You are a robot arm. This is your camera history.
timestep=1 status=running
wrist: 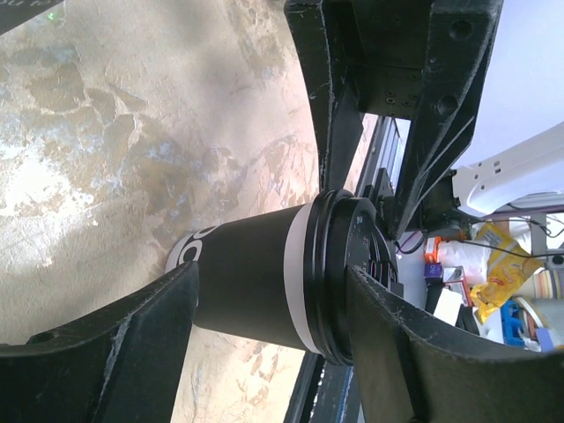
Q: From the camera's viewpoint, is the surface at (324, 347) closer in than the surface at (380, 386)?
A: Nope.
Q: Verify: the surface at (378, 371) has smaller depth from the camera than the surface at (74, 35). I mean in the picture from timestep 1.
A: Yep.
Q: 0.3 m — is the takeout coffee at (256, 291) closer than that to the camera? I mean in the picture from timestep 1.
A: Yep.
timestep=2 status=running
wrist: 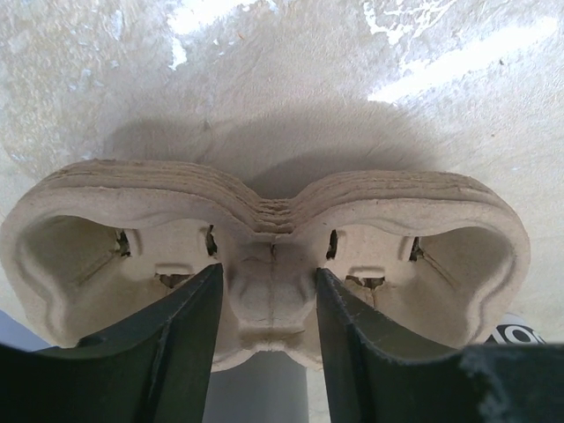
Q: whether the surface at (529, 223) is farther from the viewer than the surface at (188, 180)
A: Yep.
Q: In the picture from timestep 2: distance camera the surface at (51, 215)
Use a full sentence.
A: From the lens, the surface at (51, 215) is about 0.124 m away.
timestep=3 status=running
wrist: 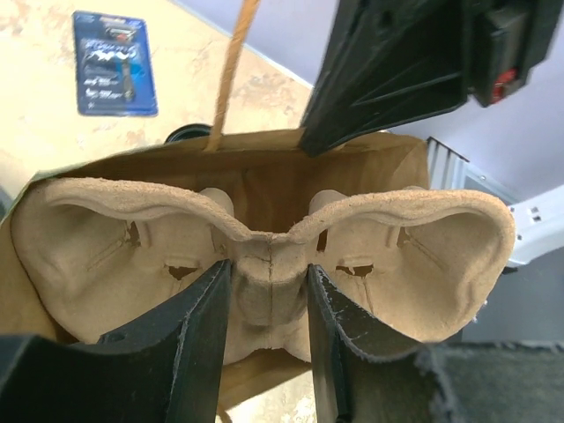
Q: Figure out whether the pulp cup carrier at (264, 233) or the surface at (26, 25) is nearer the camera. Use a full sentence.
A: Of the surface at (26, 25) and the pulp cup carrier at (264, 233), the one in front from the camera's view is the pulp cup carrier at (264, 233).
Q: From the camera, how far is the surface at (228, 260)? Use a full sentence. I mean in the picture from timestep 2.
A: Measured from the camera, the surface at (228, 260) is 0.147 m away.
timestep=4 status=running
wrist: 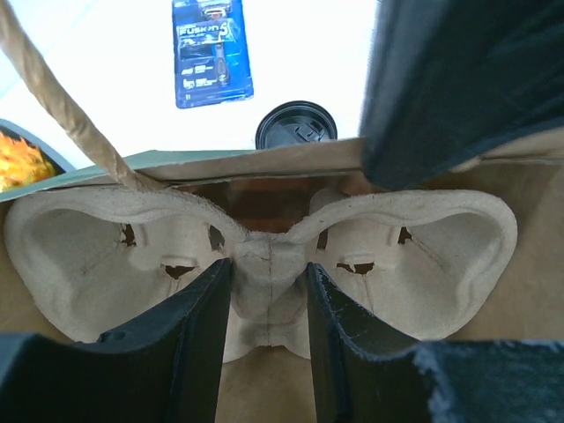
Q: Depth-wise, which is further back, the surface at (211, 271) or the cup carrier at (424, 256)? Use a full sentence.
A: For the surface at (211, 271) versus the cup carrier at (424, 256), the deeper object is the cup carrier at (424, 256).
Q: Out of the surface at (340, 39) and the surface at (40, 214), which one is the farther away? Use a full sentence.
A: Of the surface at (340, 39) and the surface at (40, 214), the camera is farther from the surface at (340, 39).
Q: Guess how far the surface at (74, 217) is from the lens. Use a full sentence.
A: The distance between the lens and the surface at (74, 217) is 0.151 m.
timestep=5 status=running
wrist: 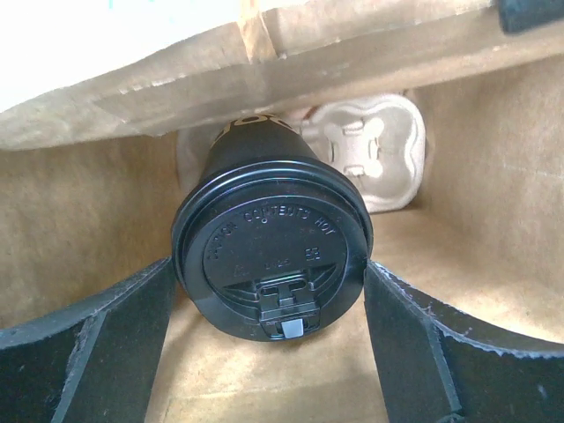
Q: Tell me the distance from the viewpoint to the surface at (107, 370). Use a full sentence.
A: In camera coordinates, the surface at (107, 370) has a depth of 0.091 m.
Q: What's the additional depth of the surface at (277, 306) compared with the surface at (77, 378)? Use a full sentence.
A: The depth gap between the surface at (77, 378) and the farther surface at (277, 306) is 0.071 m.
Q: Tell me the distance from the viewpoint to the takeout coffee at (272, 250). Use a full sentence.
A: The takeout coffee at (272, 250) has a depth from the camera of 0.137 m.
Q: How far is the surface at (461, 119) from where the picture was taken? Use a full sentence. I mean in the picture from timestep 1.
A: The surface at (461, 119) appears at a camera distance of 0.183 m.
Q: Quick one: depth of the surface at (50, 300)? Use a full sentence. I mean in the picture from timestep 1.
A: The distance from the camera to the surface at (50, 300) is 0.155 m.
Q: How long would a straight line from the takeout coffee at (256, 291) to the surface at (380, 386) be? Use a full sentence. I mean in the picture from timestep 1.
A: From the takeout coffee at (256, 291) to the surface at (380, 386) it is 0.082 m.
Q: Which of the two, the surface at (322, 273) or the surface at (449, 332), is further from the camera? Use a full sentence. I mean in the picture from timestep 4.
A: Of the two, the surface at (322, 273) and the surface at (449, 332), the farther is the surface at (449, 332).
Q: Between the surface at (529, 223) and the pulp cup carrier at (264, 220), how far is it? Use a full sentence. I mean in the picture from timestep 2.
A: The distance of the pulp cup carrier at (264, 220) from the surface at (529, 223) is about 0.174 m.
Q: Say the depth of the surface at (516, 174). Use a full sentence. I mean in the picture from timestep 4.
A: Relative to the camera, the surface at (516, 174) sits at a depth of 0.141 m.
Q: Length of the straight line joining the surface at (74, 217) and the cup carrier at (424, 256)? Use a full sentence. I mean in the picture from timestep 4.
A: Measured point to point, the surface at (74, 217) and the cup carrier at (424, 256) are 0.169 m apart.
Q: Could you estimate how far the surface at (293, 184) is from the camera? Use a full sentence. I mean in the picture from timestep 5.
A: Relative to the camera, the surface at (293, 184) sits at a depth of 0.129 m.
